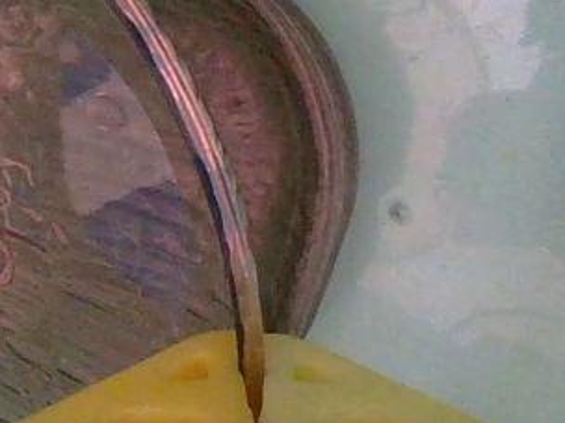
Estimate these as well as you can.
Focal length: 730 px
farthest of the point at column 525, row 88 and the point at column 248, row 392 = the point at column 525, row 88
farther item, the point at column 348, row 214 vs the point at column 177, row 409 = the point at column 348, row 214
range to the point at column 474, row 422 = 75 millimeters
the point at column 216, row 54 z-depth = 193 millimeters
distance camera to the point at column 407, row 95 = 208 millimeters
